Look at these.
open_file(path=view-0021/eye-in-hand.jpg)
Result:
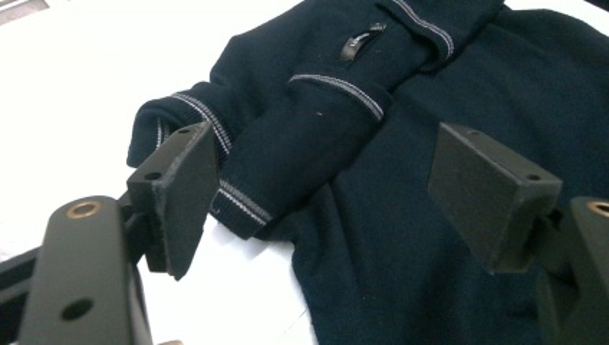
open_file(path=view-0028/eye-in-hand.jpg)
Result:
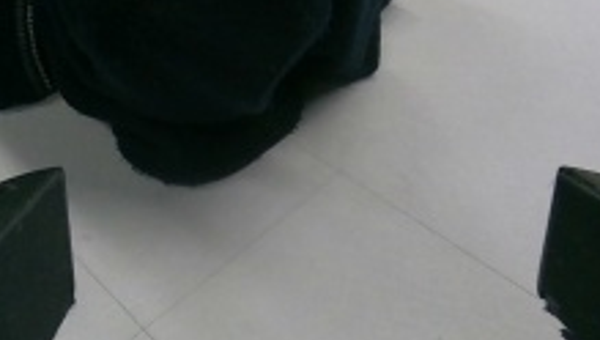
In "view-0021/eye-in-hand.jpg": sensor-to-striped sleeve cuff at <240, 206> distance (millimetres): 188
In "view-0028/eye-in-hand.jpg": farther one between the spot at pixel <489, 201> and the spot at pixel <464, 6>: spot at pixel <464, 6>
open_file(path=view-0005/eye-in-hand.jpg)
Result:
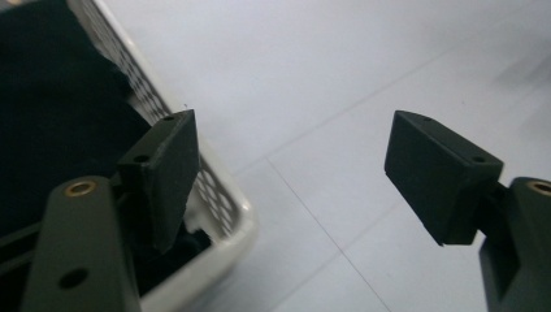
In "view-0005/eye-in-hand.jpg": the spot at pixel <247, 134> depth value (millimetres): 242
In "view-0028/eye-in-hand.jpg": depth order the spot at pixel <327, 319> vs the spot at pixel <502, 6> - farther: spot at pixel <502, 6>
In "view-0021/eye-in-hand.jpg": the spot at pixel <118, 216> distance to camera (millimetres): 70
